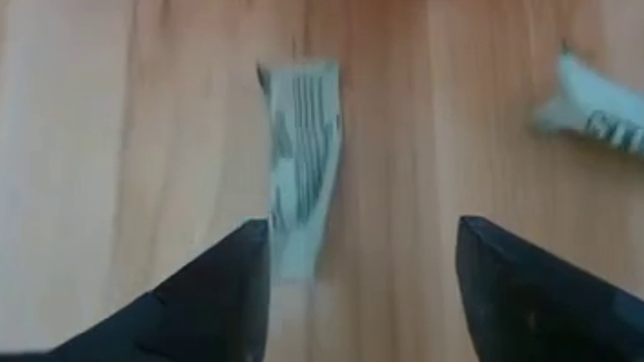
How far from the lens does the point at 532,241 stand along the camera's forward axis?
0.461 feet

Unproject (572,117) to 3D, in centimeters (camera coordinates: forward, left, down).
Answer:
(13.2, -5.6, -1.4)

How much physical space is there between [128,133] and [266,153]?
42 millimetres

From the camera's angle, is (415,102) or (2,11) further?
(2,11)

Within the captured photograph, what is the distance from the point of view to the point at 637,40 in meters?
0.144

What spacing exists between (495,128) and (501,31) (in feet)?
0.086

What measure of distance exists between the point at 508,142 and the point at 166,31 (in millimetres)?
101

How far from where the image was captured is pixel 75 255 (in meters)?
0.162

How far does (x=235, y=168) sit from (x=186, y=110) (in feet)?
0.076

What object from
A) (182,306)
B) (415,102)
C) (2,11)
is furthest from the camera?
(2,11)

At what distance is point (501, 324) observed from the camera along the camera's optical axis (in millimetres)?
89

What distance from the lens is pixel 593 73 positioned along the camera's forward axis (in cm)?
13.5

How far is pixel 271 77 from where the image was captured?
0.508ft

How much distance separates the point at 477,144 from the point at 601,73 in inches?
1.38

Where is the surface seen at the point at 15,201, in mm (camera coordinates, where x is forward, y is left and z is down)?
(169, 89, 6)

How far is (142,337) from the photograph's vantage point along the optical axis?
6.3 centimetres

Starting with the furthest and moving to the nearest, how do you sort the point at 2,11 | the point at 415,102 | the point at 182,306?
the point at 2,11, the point at 415,102, the point at 182,306

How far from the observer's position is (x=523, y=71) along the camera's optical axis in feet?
0.487

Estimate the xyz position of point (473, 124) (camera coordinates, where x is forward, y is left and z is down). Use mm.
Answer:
(148, -38, -14)

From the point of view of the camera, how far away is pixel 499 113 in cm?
14.7

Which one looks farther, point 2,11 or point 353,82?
point 2,11

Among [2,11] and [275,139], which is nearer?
[275,139]

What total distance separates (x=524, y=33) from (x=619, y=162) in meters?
0.040
